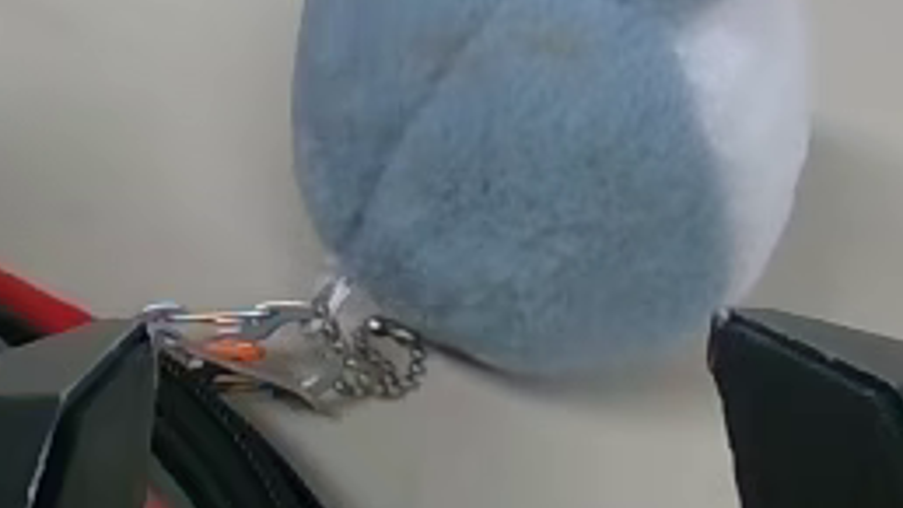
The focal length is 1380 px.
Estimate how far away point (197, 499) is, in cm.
17.0
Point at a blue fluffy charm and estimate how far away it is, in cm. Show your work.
Location: (554, 47)
Edges: (299, 45), (803, 45)
Span in pixels = 803 - 299 = 504 px
Physical span: about 6.4 cm
Distance from the camera = focal length * physical span / span in pixels = 1380 * 6.4 / 504 = 17.5 cm
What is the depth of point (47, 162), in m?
0.24
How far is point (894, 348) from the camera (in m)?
0.09
